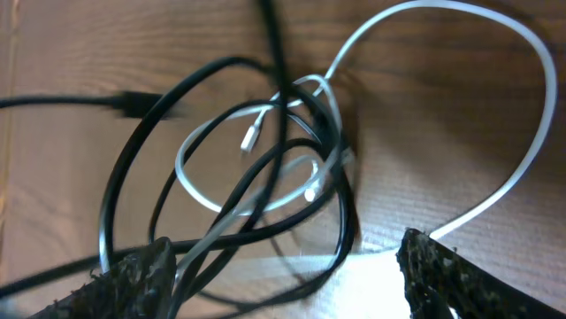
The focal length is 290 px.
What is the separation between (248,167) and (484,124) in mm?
154

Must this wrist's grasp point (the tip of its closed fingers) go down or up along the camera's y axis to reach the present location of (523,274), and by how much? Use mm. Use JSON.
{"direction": "down", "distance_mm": 18}

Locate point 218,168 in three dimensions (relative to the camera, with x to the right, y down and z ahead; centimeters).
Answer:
(-5.3, 0.9, 24.7)

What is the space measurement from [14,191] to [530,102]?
832 millimetres

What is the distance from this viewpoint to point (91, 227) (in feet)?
1.27

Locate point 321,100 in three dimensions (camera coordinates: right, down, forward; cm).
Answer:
(2.7, -3.8, 19.1)

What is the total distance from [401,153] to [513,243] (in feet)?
0.21

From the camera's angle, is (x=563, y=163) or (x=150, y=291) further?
(x=563, y=163)

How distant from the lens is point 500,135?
13.6cm

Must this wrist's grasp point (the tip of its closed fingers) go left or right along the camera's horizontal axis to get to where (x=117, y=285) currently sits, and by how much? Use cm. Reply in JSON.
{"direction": "left", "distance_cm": 3.6}

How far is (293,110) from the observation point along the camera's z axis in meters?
0.20

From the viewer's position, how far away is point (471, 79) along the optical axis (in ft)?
0.47

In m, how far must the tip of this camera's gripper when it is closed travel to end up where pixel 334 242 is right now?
0.10

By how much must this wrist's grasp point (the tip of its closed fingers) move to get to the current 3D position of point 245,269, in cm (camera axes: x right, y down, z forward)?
(-2.7, 5.3, 13.2)

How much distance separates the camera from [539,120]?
0.13 meters

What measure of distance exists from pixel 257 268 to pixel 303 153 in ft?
0.32

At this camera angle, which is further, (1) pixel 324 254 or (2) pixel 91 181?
(2) pixel 91 181

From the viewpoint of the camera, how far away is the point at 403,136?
0.16 metres

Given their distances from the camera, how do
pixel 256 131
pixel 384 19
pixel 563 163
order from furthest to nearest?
pixel 256 131 → pixel 384 19 → pixel 563 163

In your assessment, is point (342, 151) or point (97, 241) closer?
point (342, 151)

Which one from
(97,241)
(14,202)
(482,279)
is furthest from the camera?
(14,202)

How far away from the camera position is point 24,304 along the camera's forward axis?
1.790 ft

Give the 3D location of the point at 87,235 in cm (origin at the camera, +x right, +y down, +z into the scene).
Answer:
(-26.5, 10.6, 39.3)

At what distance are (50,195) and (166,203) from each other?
0.33 m

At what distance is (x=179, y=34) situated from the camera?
11.19 inches

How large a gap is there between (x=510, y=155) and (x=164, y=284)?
0.16 metres

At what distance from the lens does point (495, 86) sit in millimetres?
138
